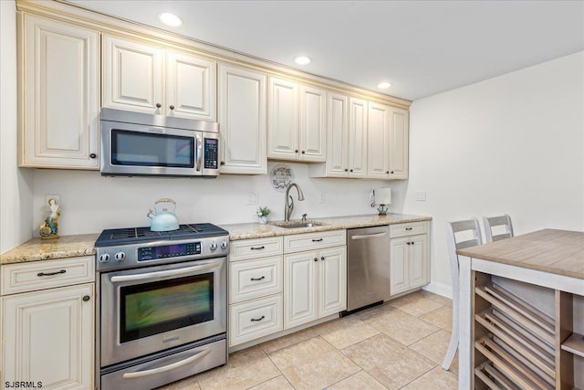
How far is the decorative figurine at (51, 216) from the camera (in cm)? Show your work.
Edges: (52, 198), (48, 239)
Actual size ≈ 27.9 cm
Size in pixels = √((52 - 48)² + (239 - 198)²) = 41 px
Focal length ≈ 270 px
Distance = focal length × actual size / size in pixels = 270 × 27.9 / 41 = 183.7 cm
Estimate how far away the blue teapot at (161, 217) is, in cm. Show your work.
Edges: (163, 198), (163, 231)
Actual size ≈ 24.9 cm
Size in pixels = 231 - 198 = 33 px
Distance = focal length × actual size / size in pixels = 270 × 24.9 / 33 = 203.7 cm
